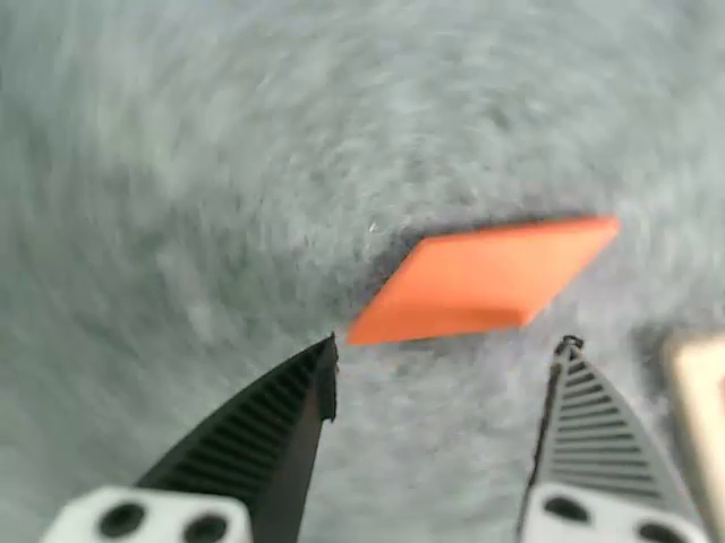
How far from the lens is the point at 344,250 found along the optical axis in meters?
0.14

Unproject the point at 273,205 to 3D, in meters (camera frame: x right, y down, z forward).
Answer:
(-0.025, -0.019, 0.142)

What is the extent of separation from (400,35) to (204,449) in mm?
103

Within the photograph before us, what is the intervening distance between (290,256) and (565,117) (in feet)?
0.26

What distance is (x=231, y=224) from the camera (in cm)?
14.5

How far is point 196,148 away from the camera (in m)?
0.14

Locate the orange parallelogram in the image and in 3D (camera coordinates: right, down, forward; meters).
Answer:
[487, 292], at (0.032, 0.005, 0.130)

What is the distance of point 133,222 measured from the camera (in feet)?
0.49

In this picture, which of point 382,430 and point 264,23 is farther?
point 382,430

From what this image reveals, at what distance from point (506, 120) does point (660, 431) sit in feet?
0.32

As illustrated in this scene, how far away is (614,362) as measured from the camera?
14.1 centimetres

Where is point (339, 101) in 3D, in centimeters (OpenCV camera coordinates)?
(-0.6, -4.4, 13.2)

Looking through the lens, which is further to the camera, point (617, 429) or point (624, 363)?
point (624, 363)

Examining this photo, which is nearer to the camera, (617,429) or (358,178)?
(617,429)

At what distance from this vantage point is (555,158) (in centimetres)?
12.9

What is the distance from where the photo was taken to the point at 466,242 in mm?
127

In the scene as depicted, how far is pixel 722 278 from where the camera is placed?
0.13m

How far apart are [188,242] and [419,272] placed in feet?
0.22
